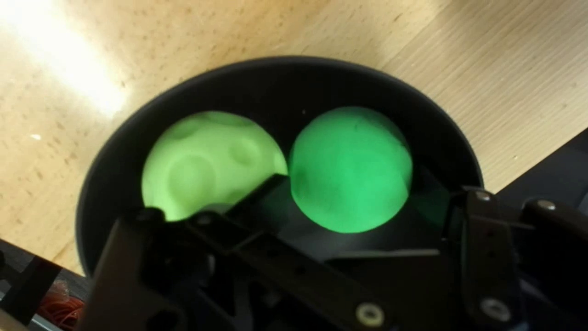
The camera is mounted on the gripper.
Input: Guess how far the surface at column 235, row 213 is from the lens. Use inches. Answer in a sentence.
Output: From the lens, the surface at column 235, row 213 is about 4.5 inches away.
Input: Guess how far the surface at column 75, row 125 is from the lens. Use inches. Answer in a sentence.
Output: From the lens, the surface at column 75, row 125 is about 6.7 inches away.
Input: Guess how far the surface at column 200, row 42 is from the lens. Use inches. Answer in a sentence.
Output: From the lens, the surface at column 200, row 42 is about 6.2 inches away.
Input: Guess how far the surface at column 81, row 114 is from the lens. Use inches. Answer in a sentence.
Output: From the lens, the surface at column 81, row 114 is about 6.6 inches away.
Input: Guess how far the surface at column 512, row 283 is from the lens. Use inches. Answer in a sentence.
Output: From the lens, the surface at column 512, row 283 is about 2.9 inches away.
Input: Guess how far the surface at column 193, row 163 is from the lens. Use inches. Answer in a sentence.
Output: From the lens, the surface at column 193, row 163 is about 5.7 inches away.
